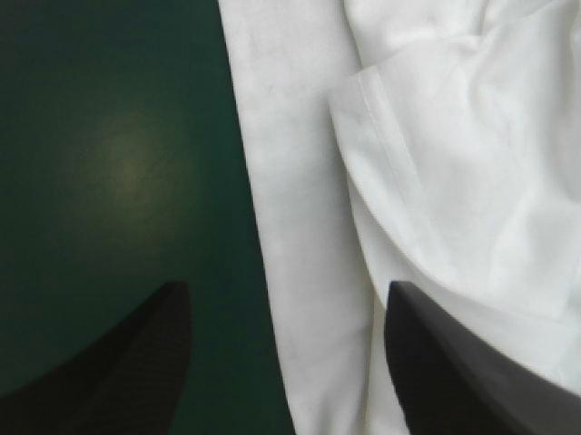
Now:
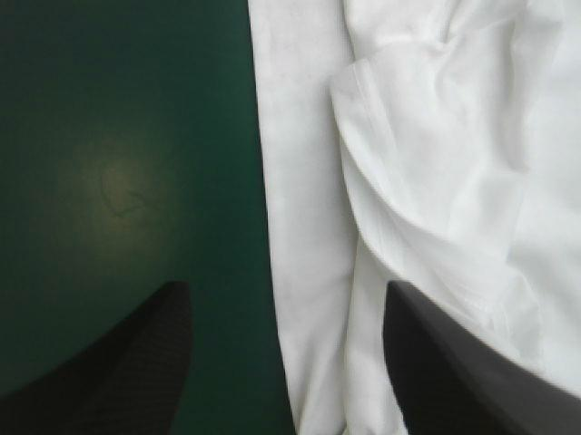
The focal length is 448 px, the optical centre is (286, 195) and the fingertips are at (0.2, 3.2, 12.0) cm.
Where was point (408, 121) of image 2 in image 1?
[433, 148]
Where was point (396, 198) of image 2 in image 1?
[421, 248]
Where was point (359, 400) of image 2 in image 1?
out of view
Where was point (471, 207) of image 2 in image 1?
[518, 252]
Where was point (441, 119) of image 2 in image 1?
[477, 139]
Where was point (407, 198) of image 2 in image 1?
[435, 248]
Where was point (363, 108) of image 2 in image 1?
[374, 133]
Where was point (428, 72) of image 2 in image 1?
[459, 78]
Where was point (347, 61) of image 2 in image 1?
[350, 65]
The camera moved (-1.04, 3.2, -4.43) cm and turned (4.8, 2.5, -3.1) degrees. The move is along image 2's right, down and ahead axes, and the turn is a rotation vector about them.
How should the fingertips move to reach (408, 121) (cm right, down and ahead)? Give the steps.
Same point in image 1: (433, 148)
Lens distortion: small
Without the rotation = (433, 148) rotated by (-4.8, -2.5, 3.1) degrees = (412, 193)
Shift in y = 193 − 121 = 72 px
Pixels from centre = 193 − 195 = -2 px
Depth = (focal length × move down − pixels from centre × move ahead) / shift = (448 × 3.2 − (-2) × (-4.43)) / 72 = (1433.6 − 8.86) / 72 = 1424.74 / 72 = 19.8 cm
Right of the camera = (x − centre x) × depth / focal length = (408 − 286) × 19.8 / 448 = 5.4 cm
Down from the camera = (y − centre y) × depth / focal length = (121 − 195) × 19.8 / 448 = -3.3 cm
From the fingertips = (right, down, depth) − fingertips = (5.4, -3.3, 19.8) − (0.2, 3.2, 12.0) = (5.2, -6.5, 7.8) cm
Is that point where the fingertips would close? no
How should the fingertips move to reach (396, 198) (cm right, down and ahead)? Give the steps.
Same point in image 1: (421, 248)
Lens distortion: small
Without the rotation = (421, 248) rotated by (-4.8, -2.5, 3.1) degrees = (398, 292)
Shift in y = 292 − 198 = 94 px
Pixels from centre = 292 − 195 = 97 px
Depth = (focal length × move down − pixels from centre × move ahead) / shift = (448 × 3.2 − 97 × (-4.43)) / 94 = (1433.6 − (-429.71)) / 94 = 1863.31 / 94 = 19.8 cm
Right of the camera = (x − centre x) × depth / focal length = (396 − 286) × 19.8 / 448 = 4.9 cm
Down from the camera = (y − centre y) × depth / focal length = (198 − 195) × 19.8 / 448 = 0.1 cm
From the fingertips = (right, down, depth) − fingertips = (4.9, 0.1, 19.8) − (0.2, 3.2, 12.0) = (4.7, -3.1, 7.8) cm
Is that point where the fingertips would close? no
